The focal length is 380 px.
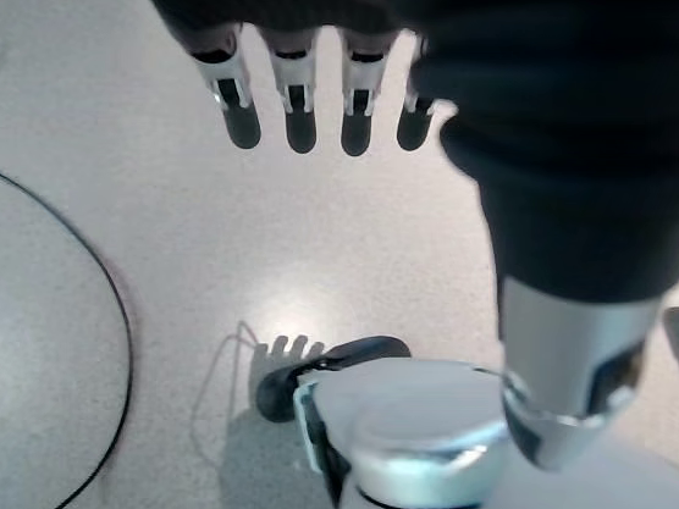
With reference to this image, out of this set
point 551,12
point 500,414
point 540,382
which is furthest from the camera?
point 500,414

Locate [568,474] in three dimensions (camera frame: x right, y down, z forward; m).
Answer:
(0.086, 0.082, 0.140)

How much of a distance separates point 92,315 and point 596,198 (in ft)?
1.522

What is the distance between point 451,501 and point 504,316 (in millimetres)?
95

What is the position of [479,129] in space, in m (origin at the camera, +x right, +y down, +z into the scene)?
(0.019, -0.017, 0.053)

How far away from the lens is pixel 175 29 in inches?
3.47

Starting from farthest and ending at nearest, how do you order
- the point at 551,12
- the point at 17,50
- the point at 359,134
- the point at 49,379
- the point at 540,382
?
the point at 17,50
the point at 49,379
the point at 359,134
the point at 540,382
the point at 551,12

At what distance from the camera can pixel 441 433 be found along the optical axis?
133mm

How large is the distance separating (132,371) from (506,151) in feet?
1.402

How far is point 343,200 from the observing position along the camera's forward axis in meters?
0.462

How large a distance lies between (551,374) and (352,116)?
14.6cm

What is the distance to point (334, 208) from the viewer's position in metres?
0.458

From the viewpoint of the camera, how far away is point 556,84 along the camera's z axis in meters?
0.042

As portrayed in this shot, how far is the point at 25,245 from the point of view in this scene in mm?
418

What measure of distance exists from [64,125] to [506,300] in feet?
1.853

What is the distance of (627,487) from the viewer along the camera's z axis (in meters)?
0.144

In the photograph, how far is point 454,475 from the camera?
0.125 m

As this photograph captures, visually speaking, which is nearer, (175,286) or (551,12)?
(551,12)

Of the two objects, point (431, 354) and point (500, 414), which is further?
point (431, 354)

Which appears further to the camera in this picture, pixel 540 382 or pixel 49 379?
pixel 49 379

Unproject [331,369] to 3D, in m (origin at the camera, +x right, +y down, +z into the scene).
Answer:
(-0.007, 0.113, 0.371)

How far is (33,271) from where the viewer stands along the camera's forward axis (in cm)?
41.0

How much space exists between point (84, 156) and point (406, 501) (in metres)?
0.501
